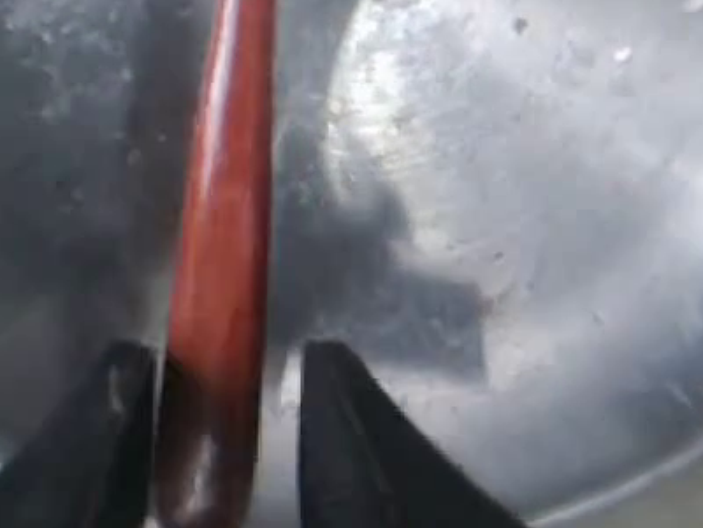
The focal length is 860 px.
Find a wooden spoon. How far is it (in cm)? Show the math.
Position in the image: (217, 315)
Opposite edges: (190, 161), (269, 168)
Apparent size = √((269 − 190)² + (168 − 161)²) = 79 px
Actual size ≈ 1.0 cm
Depth = focal length × actual size / apparent size = 860 × 1.0 / 79 = 10.9 cm
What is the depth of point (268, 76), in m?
0.11
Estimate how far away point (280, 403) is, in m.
0.16
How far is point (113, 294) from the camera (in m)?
0.15
